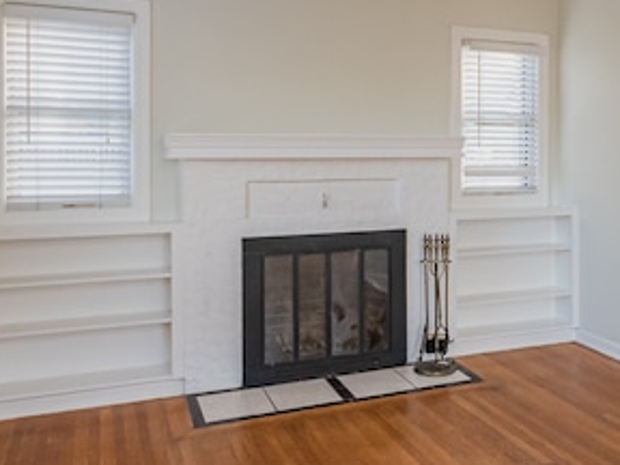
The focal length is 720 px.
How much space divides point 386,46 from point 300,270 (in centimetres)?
159

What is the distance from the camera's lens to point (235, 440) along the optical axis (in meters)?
3.78

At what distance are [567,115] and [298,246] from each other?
226 centimetres

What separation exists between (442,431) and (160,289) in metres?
1.84

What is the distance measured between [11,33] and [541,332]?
3.84 m

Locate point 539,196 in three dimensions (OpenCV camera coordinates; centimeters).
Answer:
(173, -26, 527)

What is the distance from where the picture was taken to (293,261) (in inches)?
176

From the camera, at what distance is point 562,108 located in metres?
5.14

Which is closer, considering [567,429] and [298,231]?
[567,429]

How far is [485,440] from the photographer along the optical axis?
3.59 metres

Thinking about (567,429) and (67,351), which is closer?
(567,429)

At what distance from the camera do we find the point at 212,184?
4352 mm

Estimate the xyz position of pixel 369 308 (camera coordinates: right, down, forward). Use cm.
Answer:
(39, 47, 466)

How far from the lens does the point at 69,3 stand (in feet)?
13.7

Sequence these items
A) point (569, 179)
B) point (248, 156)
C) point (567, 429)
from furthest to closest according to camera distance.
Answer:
1. point (569, 179)
2. point (248, 156)
3. point (567, 429)

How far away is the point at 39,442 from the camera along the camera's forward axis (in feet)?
12.9

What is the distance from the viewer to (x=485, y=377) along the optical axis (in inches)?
177

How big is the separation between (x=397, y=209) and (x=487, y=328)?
1145mm

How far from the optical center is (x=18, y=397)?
13.9ft

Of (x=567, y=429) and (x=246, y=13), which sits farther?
(x=246, y=13)

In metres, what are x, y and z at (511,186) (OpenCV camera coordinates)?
(1.50, -0.34, 5.22)

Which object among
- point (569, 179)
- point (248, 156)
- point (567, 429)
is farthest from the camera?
point (569, 179)

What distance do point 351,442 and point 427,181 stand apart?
5.85 ft
